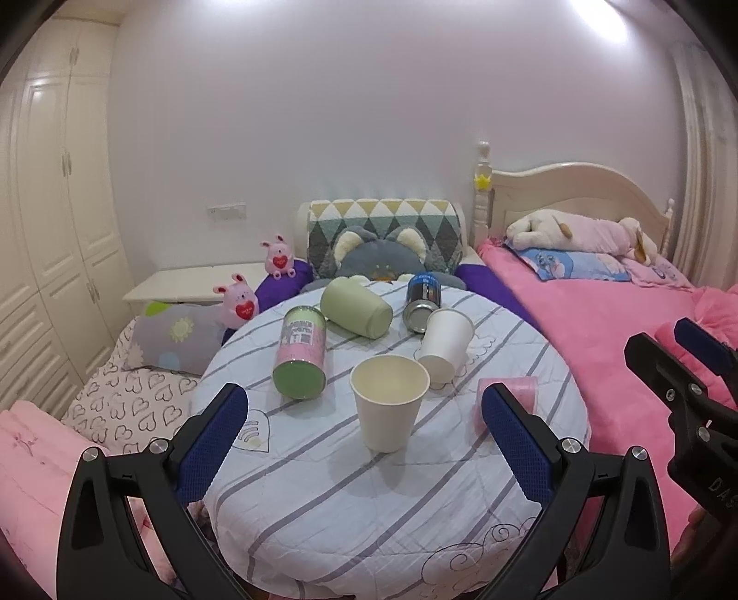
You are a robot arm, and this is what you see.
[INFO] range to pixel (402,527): 18.5 centimeters
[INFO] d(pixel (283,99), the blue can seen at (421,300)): 117.9 centimeters
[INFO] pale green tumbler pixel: (356,310)
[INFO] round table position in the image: (369,517)
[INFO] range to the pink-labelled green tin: 30.6 centimeters
